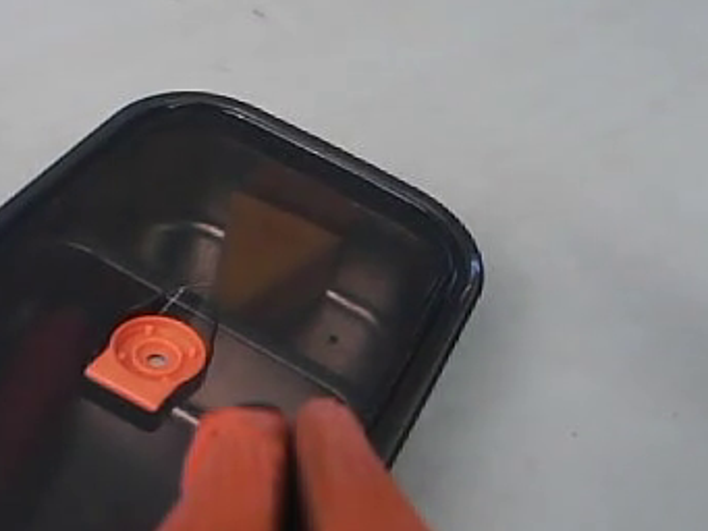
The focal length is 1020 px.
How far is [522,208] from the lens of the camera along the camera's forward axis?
0.505 metres

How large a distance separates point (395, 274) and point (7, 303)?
145 mm

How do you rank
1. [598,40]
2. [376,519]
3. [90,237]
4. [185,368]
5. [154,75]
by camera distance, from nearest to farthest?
1. [376,519]
2. [185,368]
3. [90,237]
4. [154,75]
5. [598,40]

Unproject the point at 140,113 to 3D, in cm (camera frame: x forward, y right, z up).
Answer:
(38.2, -8.1, 5.8)

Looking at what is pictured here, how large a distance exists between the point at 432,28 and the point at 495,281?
0.635 ft

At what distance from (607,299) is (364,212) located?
0.144 meters

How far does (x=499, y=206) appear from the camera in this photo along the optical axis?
1.648 ft

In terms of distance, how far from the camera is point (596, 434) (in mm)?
422

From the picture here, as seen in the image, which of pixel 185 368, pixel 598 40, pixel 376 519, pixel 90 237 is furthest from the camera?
pixel 598 40

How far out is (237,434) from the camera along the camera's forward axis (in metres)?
0.106

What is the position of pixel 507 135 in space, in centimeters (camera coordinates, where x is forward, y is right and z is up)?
(54.1, 8.0, 6.8)

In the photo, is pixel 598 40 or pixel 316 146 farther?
pixel 598 40

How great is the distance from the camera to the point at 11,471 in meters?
0.331

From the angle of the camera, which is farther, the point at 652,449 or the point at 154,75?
the point at 154,75

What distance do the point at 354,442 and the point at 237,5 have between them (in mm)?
495

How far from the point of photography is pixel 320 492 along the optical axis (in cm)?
9.5

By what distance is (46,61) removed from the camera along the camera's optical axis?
1.633 feet

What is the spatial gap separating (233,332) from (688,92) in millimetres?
358

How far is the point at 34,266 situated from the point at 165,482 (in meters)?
0.087

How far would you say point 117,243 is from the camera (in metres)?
0.375

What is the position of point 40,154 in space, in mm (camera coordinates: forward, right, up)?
(452, -142, 50)

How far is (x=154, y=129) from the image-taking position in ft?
1.273

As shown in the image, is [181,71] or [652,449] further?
[181,71]
